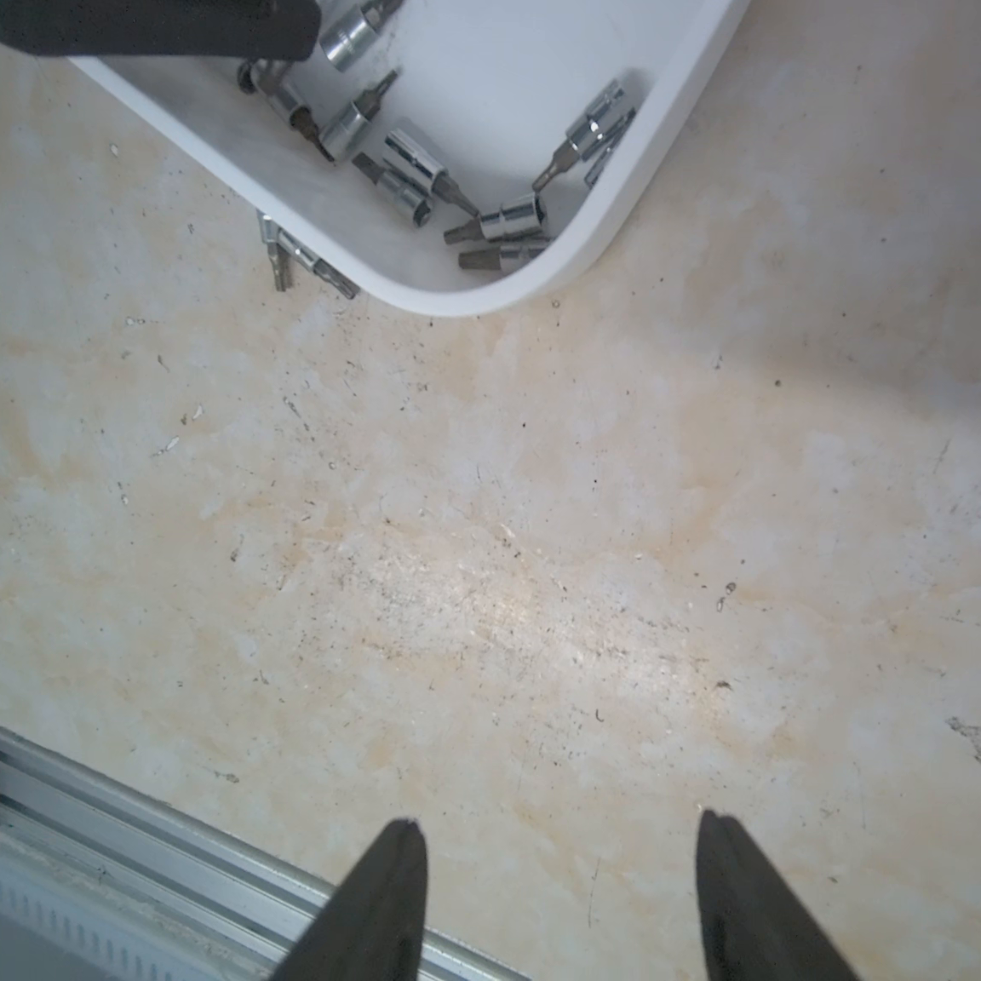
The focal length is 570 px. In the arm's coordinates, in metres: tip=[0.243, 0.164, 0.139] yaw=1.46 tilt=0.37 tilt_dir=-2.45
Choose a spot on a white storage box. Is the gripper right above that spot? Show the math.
White storage box: at (508, 38)
Going straight down, the gripper lands at: (659, 569)
Error right in the image ≈ -0.057 m
Error up in the image ≈ 0.172 m
Image right, in the arm's axes = (cos(yaw), sin(yaw)) = (cos(1.46), sin(1.46)) = (0.111, 0.994)
Image up, in the arm's axes = (-sin(yaw), cos(yaw)) = (-0.994, 0.111)
Move = error right × image right + error up × image up = -0.057 × (0.111, 0.994) + 0.172 × (-0.994, 0.111) = (-0.177, -0.038) m
Target = tip + move = (0.243, 0.164) + (-0.177, -0.038) = (0.066, 0.126) m
Length of the move = √((-0.177)² + (-0.038)²) = 0.181 m
Lined up (within 0.02 m)? 0.181 ≥ 0.02, so no
